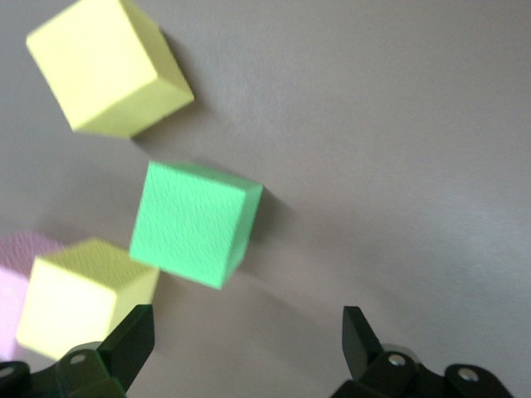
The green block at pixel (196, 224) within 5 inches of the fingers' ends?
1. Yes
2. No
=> 1
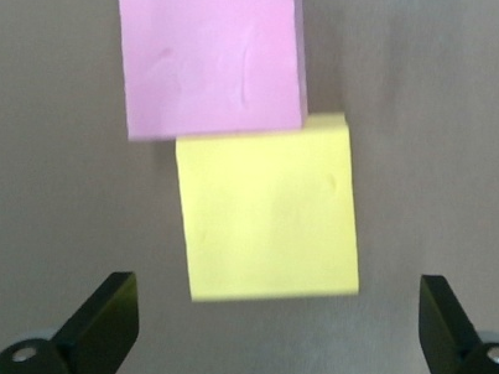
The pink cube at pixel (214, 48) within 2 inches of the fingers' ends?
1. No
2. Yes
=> 1
